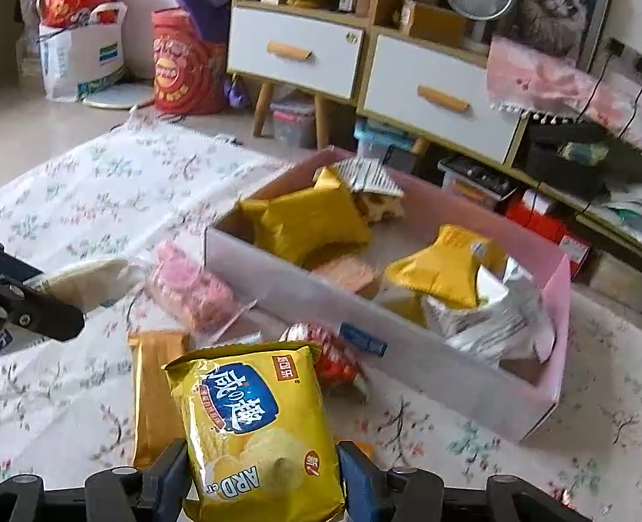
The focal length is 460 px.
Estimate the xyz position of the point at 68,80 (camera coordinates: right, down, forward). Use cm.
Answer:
(-87.8, -70.0, 141.0)

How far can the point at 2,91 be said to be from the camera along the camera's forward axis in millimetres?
1571

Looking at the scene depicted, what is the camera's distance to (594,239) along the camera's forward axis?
0.955m

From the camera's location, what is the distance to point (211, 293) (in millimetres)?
290

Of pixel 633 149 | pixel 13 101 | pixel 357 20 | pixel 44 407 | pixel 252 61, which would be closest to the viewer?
pixel 44 407

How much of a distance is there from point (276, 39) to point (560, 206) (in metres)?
0.789

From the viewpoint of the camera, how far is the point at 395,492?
0.090 meters

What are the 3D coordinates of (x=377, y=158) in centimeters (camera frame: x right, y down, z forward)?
(14.7, -26.4, 115.7)

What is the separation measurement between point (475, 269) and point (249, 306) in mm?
163

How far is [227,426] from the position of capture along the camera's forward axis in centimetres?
12.5

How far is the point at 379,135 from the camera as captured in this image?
1.146 m

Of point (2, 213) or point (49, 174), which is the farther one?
point (49, 174)

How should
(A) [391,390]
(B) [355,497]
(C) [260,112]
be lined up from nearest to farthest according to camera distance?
(B) [355,497], (A) [391,390], (C) [260,112]

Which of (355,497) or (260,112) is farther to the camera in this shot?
(260,112)

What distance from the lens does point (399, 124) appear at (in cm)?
106.1

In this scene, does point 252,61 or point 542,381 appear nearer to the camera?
point 542,381

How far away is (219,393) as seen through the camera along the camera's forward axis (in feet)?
0.437

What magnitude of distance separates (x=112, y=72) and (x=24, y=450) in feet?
5.451

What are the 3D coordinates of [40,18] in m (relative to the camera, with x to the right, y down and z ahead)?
(-0.974, -0.959, 1.301)

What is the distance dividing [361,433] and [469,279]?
13.5 cm

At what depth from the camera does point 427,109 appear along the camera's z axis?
1010mm

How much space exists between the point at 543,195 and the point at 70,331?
105.5cm

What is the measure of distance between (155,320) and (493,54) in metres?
0.928
